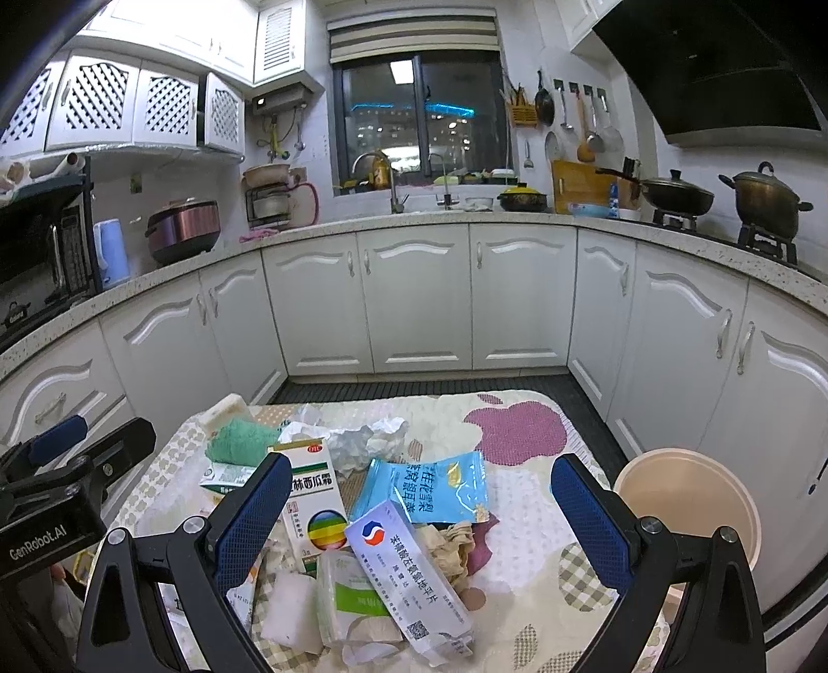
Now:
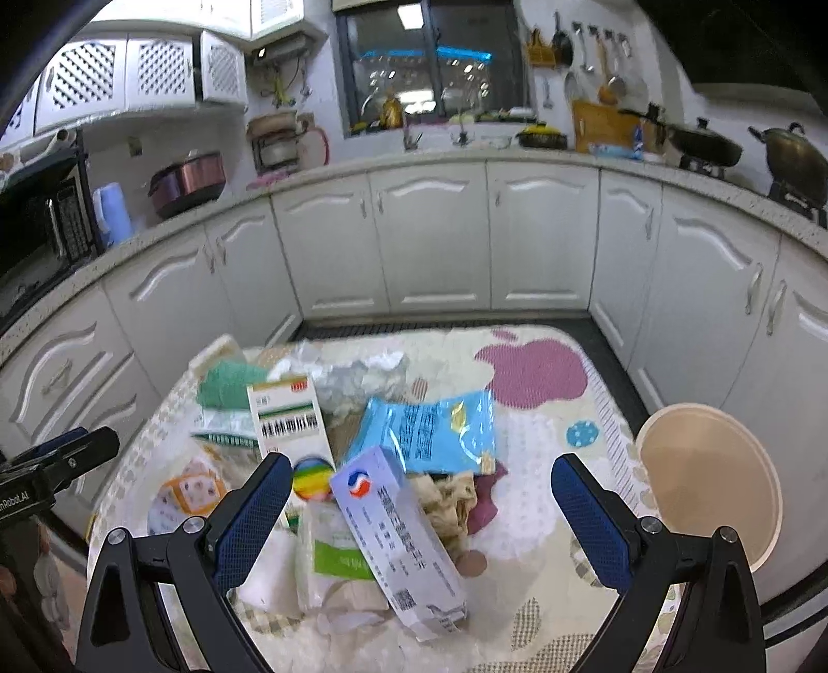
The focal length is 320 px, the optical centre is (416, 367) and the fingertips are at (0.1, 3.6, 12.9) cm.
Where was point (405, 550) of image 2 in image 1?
[418, 587]
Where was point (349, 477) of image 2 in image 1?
[363, 527]
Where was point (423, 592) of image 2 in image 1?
[435, 622]
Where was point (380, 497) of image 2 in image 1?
[393, 544]
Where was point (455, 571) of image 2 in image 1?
[461, 603]
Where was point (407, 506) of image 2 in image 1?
[417, 550]
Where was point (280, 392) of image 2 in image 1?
[297, 453]
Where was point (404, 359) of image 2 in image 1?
[405, 424]
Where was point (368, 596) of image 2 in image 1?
[384, 630]
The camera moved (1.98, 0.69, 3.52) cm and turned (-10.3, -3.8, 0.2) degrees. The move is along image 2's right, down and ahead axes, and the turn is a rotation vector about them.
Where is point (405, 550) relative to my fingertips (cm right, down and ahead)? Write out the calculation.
In image 1: (418, 587)
Lens distortion: too large to triangulate
Depth by eye: about 16.2 cm
Right of the camera: about -0.6 cm
Down from the camera: about 10.5 cm
Offset = (right, down, depth) - fingertips = (-0.6, 10.5, 16.2) - (0.1, 3.6, 12.9) = (-0.7, 6.9, 3.3) cm
If I closed now, would that point be between the fingertips? no
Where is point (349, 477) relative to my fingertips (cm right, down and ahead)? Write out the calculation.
In image 1: (363, 527)
Lens distortion: large, but it mostly cancels out here
Corrected for the turn = (363, 527) rotated by (10.3, 3.8, -0.2) degrees = (388, 459)
Shift in x = 388 - 349 = 39 px
Pixels from centre = 388 - 416 = -28 px
Depth = (focal length * move right - pixels from centre * move ahead) / shift = (320 * 1.98 - (-28) * 3.52) / 39 = (633.6 - (-98.56)) / 39 = 732.16 / 39 = 18.8 cm
Right of the camera: about -4.2 cm
Down from the camera: about 6.8 cm
Offset = (right, down, depth) - fingertips = (-4.2, 6.8, 18.8) - (0.1, 3.6, 12.9) = (-4.3, 3.2, 5.9) cm
If I closed now, would that point be between the fingertips? no
